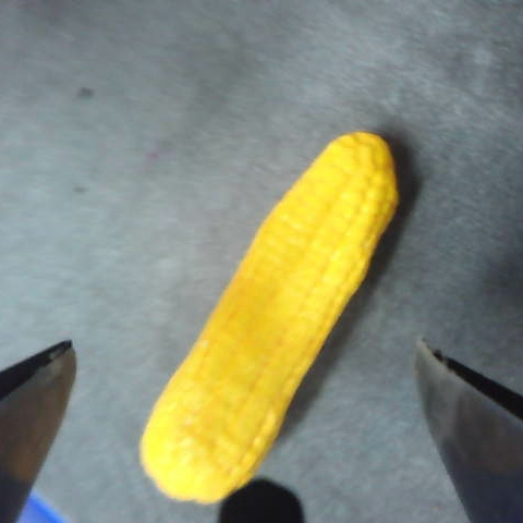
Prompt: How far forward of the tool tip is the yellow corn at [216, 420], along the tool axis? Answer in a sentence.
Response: To be level with the yellow corn at [216, 420], the gripper must still advance 11 mm.

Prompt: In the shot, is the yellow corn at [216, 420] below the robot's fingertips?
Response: Yes.

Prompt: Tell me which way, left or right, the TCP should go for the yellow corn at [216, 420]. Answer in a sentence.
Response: Compared with the jaws, the yellow corn at [216, 420] is off to the left.

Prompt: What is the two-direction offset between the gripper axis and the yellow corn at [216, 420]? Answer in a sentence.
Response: To center the yellow corn at [216, 420] on the tool axis, the gripper moves 12 mm to the left and 31 mm down.

